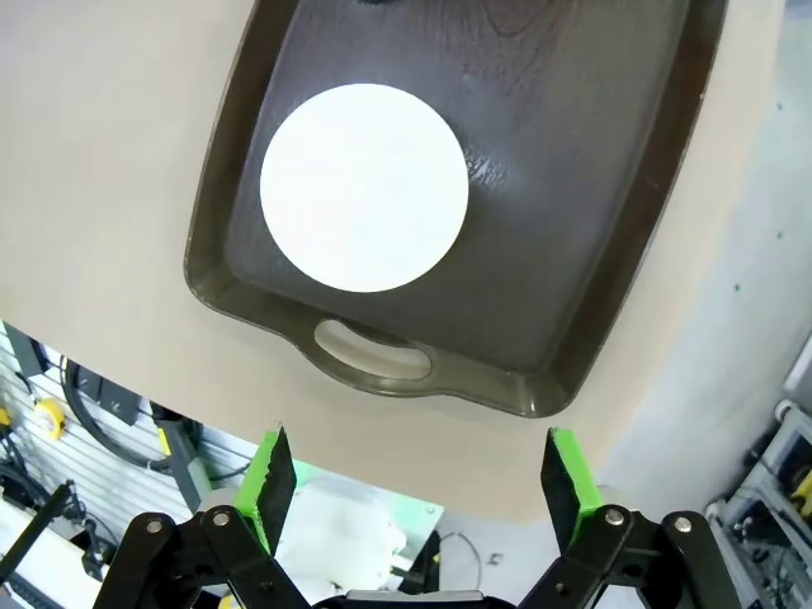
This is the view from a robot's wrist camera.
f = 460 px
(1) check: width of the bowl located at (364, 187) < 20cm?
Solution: yes
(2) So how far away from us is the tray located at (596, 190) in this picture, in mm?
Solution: 277mm
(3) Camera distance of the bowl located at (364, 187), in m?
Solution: 0.234m
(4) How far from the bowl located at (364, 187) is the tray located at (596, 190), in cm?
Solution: 15.3cm
